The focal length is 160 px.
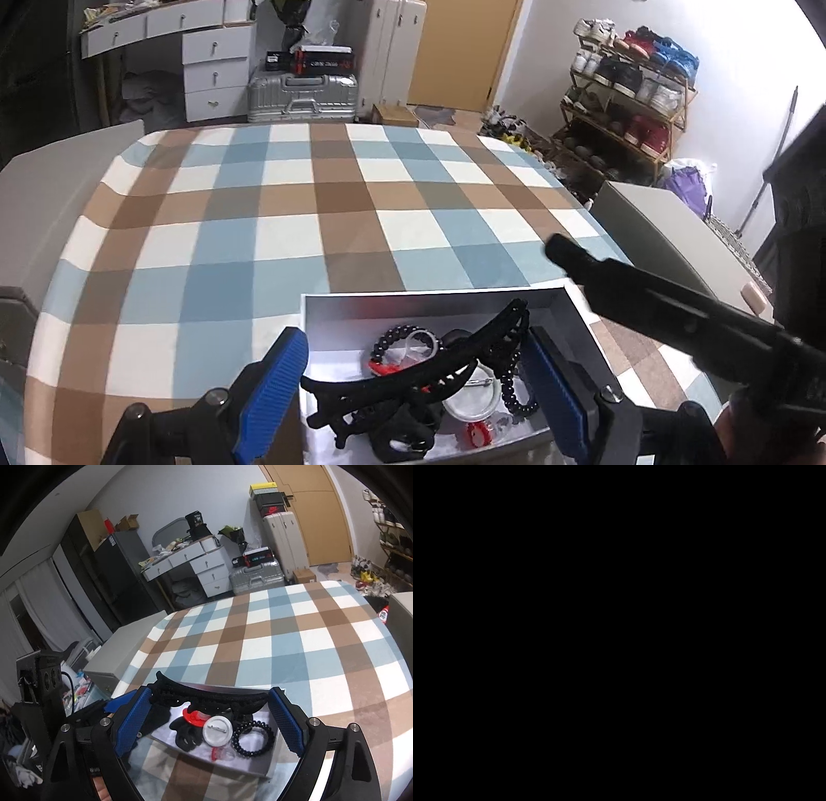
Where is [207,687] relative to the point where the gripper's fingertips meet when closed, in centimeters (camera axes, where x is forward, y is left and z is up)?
(8.5, 0.6, -2.3)

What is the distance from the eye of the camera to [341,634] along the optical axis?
0.236 m

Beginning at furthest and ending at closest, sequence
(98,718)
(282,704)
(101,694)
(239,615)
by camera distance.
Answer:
(101,694)
(239,615)
(98,718)
(282,704)

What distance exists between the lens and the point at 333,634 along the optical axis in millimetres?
247

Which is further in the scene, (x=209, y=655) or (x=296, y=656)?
(x=209, y=655)

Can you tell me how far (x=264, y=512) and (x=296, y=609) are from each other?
143.7 cm

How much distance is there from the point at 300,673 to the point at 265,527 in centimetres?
178.4

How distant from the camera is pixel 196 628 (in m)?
0.505

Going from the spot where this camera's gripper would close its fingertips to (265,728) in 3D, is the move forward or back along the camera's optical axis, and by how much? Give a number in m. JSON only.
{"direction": "forward", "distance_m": 0.042}

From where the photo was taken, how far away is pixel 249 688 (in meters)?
0.179

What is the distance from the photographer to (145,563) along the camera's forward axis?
1.732 meters

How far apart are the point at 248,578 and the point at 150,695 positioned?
135.8 cm

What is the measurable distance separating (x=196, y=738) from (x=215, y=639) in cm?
25.9

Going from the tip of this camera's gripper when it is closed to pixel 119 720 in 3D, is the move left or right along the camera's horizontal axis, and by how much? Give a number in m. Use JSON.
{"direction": "left", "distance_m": 0.051}

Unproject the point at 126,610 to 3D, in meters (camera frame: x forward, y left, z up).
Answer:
(2.123, 1.274, 0.502)

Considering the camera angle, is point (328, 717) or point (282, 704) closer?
point (282, 704)

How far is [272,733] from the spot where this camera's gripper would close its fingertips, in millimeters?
116

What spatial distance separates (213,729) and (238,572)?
1.322m

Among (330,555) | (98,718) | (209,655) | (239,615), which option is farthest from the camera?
(330,555)

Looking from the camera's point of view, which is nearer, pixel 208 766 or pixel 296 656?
pixel 208 766

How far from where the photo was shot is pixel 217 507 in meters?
1.375

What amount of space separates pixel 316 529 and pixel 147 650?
86.96 inches

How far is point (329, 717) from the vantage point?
15.1 cm

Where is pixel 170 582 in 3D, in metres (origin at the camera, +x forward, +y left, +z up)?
(2.040, 0.559, 0.854)

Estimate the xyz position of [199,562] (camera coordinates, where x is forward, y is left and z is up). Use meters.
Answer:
(1.489, 0.124, 0.843)

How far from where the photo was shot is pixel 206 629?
1.528 feet

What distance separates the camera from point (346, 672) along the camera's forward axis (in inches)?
7.10
